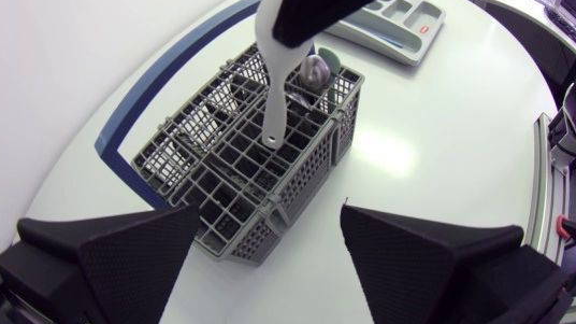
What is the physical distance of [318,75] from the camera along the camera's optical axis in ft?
0.691

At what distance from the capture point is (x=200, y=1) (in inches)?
22.74

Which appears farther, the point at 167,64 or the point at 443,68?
the point at 443,68

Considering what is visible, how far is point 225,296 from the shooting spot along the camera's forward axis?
25.5 cm

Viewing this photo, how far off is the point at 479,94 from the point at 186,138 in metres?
0.486

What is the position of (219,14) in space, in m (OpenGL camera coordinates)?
(-0.047, 0.102, -0.142)

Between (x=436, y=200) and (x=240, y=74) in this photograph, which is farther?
(x=436, y=200)

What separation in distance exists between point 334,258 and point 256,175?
14.7cm

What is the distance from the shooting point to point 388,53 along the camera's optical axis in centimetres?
38.7

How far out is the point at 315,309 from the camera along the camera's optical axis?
0.238 m

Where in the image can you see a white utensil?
(274, 80)

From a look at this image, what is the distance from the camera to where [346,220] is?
0.101 metres

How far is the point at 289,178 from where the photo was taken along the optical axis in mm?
187

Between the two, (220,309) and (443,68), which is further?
(443,68)

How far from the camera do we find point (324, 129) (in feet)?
0.672

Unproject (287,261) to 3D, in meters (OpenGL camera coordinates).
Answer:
(0.000, -0.116, -0.269)

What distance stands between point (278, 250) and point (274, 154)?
0.136m

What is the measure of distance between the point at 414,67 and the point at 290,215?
1.157ft
